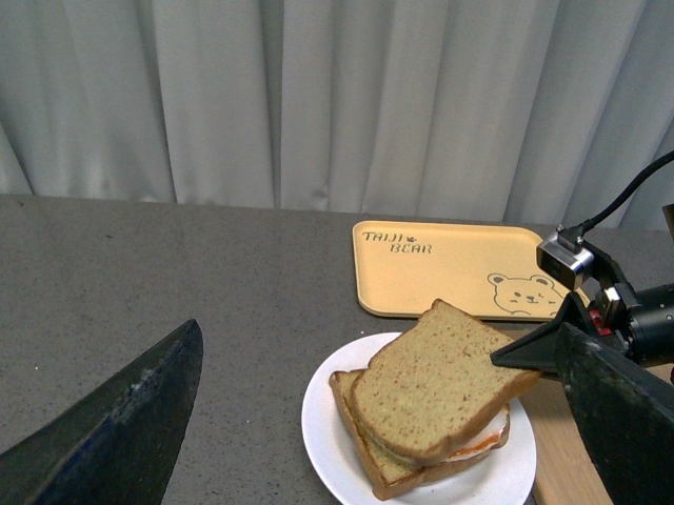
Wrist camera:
| point [419, 53] observed depth | 0.582m |
| estimated depth of point [155, 447] | 0.079m |
| point [151, 446] camera distance | 0.078m |
